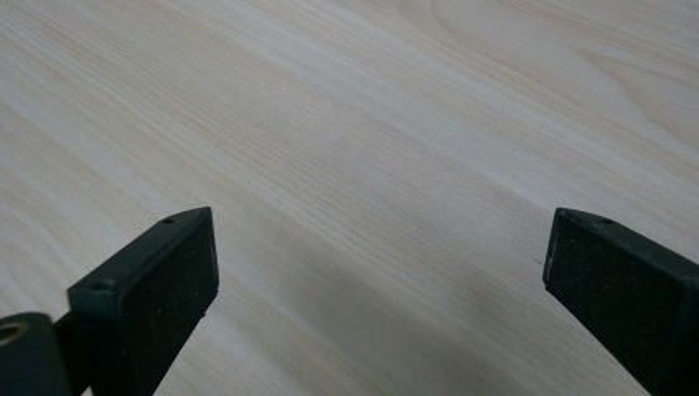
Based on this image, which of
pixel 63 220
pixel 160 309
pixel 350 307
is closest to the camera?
pixel 160 309

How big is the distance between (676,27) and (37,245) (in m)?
0.273

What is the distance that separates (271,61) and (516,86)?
10.5 centimetres

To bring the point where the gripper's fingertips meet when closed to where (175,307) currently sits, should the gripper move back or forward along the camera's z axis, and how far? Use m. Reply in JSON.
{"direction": "back", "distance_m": 0.041}

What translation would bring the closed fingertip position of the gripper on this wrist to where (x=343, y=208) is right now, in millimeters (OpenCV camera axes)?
(-11, -2, 22)

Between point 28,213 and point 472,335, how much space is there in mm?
179

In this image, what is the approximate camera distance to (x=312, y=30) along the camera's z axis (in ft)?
0.535

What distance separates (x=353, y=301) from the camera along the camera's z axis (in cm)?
12.4

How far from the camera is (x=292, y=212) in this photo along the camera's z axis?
0.447 ft

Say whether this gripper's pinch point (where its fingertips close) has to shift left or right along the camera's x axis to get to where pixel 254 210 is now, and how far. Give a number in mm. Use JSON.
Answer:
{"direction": "left", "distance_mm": 45}

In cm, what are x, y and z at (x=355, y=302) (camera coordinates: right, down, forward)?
(0.2, 3.6, 12.4)

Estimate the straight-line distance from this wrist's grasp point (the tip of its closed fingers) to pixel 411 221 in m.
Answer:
0.023

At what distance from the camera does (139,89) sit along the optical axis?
161 mm

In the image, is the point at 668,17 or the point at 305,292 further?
the point at 668,17

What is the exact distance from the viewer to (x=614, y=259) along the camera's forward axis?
71 mm

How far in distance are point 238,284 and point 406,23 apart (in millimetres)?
131

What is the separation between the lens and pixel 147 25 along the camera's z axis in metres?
0.173

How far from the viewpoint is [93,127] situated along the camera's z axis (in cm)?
15.7

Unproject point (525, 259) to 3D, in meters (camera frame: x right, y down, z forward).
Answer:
(0.061, 0.021, 0.123)

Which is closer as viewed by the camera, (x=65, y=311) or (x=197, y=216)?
(x=197, y=216)

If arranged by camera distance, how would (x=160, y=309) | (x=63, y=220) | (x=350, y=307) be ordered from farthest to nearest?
1. (x=63, y=220)
2. (x=350, y=307)
3. (x=160, y=309)

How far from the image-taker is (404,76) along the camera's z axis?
0.151 meters

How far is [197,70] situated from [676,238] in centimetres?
19.8

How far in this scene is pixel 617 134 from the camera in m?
0.134

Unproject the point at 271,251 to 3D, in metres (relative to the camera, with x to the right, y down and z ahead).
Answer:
(-0.029, 0.020, 0.132)

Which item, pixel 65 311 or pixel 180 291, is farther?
pixel 65 311

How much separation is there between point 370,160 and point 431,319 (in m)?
0.062
